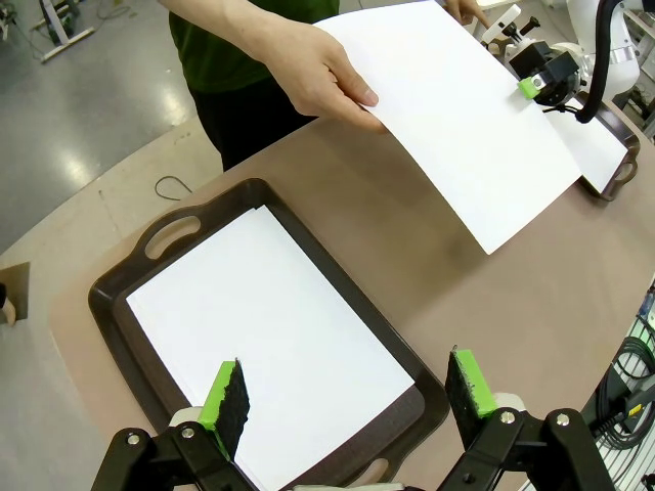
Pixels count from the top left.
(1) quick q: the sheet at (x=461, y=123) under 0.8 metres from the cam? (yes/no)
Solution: yes
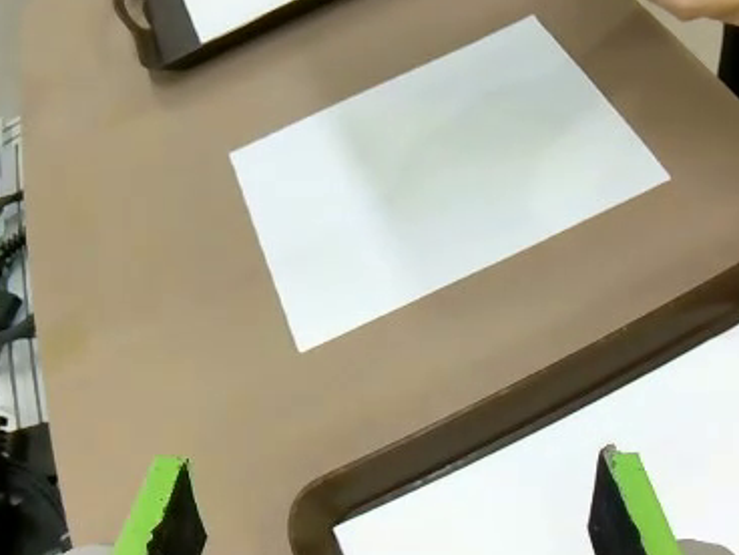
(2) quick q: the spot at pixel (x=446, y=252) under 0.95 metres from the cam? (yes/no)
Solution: yes
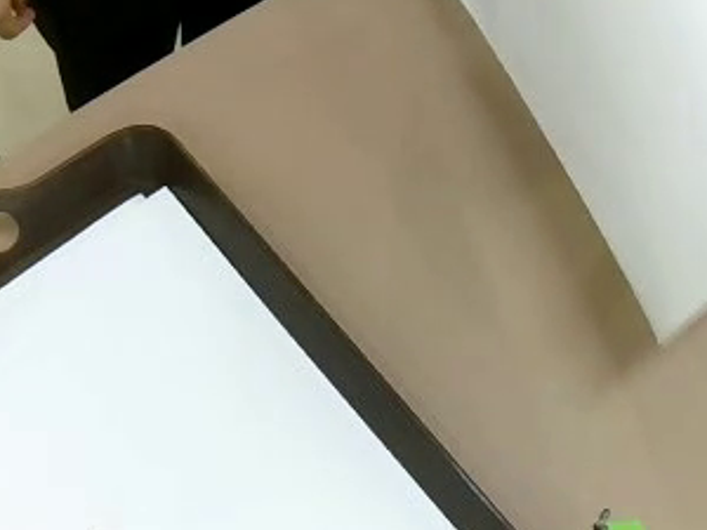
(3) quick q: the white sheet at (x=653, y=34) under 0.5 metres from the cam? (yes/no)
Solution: yes
